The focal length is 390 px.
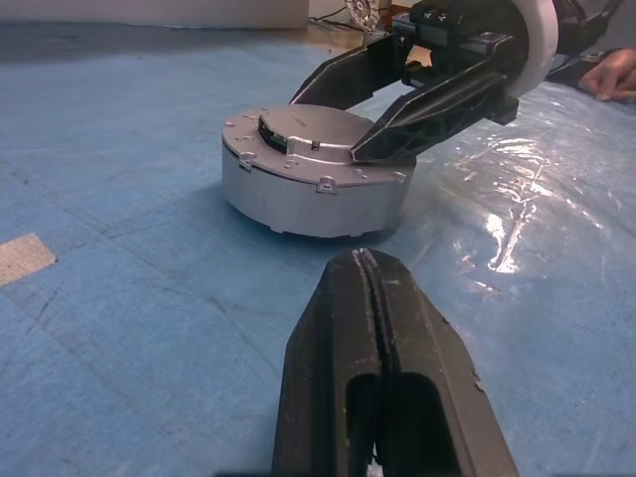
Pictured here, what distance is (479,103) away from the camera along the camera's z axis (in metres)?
0.163

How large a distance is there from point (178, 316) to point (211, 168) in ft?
0.381

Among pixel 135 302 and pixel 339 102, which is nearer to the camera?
pixel 135 302

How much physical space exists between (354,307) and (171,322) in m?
0.084

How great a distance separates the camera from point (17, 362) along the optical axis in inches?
4.41

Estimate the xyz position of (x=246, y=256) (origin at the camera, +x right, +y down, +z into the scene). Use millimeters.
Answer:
(-31, 7, 164)

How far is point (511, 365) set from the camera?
138mm

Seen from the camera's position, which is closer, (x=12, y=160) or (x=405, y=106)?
(x=405, y=106)

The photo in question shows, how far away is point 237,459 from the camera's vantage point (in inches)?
3.87

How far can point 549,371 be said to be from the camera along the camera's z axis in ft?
0.454

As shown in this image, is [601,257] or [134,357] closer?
[134,357]

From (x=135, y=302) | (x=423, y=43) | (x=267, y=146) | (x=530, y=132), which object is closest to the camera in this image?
(x=135, y=302)

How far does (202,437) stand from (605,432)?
122 mm

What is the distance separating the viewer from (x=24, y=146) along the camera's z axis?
21.9 centimetres

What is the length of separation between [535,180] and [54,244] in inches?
11.87

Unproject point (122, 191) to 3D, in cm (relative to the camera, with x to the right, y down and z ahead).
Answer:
(-9.7, -2.4, 19.1)

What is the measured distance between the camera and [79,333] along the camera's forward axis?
0.401 ft

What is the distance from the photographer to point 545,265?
0.195 meters

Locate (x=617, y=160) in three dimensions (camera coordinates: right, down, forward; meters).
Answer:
(0.279, -0.075, 0.362)

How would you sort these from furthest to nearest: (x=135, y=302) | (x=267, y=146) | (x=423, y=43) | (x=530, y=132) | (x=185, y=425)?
(x=530, y=132) → (x=423, y=43) → (x=267, y=146) → (x=135, y=302) → (x=185, y=425)

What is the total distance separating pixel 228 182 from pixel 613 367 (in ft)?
0.555

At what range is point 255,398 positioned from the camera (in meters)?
0.113

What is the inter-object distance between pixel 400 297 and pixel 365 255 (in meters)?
0.020
